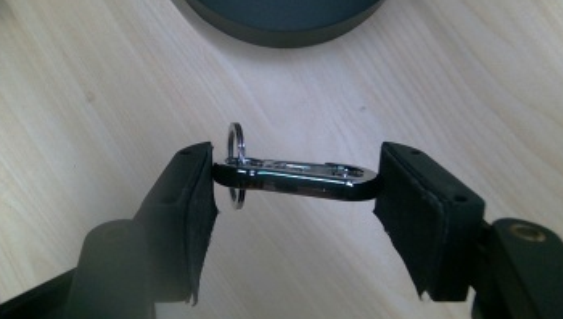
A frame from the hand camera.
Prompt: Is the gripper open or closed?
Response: Partly open

Prompt: distance from camera to the spot at pixel [12, 12]? Don't use digits.
Response: Twenty centimetres.

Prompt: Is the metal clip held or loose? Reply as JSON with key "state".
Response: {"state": "held"}

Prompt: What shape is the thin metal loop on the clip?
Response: The thin metal loop is round.

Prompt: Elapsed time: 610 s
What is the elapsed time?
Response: The elapsed time is 610 s.

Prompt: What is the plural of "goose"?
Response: The plural of "goose" is "geese".

